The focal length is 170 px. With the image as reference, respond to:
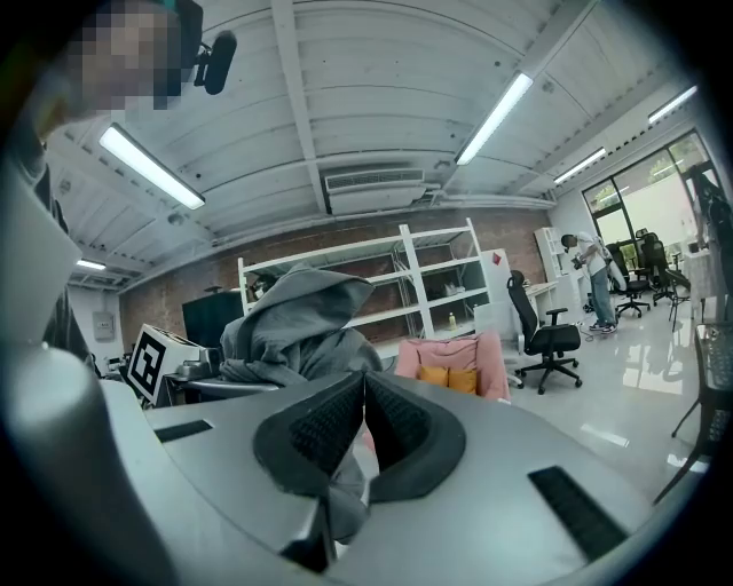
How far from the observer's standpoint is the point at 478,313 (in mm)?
1881

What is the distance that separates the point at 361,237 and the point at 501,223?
2.957 meters

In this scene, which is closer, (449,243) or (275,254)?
(275,254)

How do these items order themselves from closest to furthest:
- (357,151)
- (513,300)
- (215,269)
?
(513,300) < (357,151) < (215,269)

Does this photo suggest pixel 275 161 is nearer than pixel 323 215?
Yes

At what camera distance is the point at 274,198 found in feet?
6.982

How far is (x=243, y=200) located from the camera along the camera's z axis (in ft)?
6.387

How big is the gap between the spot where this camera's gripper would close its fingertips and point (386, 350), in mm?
2013

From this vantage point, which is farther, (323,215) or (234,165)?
(323,215)

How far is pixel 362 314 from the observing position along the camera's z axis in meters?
2.492

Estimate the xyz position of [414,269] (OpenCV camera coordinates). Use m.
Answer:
(0.539, -0.226, 1.946)

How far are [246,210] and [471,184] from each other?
12.599ft

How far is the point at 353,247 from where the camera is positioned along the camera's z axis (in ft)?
6.263

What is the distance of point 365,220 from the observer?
264.2 centimetres

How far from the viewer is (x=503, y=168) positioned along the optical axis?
218.8 cm

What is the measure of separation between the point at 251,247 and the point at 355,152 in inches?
81.60

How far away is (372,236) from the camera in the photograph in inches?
103.24

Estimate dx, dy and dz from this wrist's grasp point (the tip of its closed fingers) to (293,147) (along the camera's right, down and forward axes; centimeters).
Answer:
(-75.0, -152.1, 130.2)

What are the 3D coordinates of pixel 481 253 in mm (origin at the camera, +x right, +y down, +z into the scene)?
(1585, -494, 2121)

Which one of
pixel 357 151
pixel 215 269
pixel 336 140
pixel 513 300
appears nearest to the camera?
pixel 513 300

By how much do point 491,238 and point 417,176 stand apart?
2045mm

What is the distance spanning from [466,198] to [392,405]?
10.749ft

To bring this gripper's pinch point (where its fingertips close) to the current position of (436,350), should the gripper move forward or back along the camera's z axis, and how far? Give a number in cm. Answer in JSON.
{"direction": "forward", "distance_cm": 91.8}

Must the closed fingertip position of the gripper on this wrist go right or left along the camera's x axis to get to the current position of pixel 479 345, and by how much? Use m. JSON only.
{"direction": "right", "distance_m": 0.673}

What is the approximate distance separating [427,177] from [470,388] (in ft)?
9.340

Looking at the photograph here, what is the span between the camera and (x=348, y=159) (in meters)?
1.805

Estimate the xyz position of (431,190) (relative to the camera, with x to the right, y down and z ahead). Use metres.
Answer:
(0.975, -1.503, 2.341)
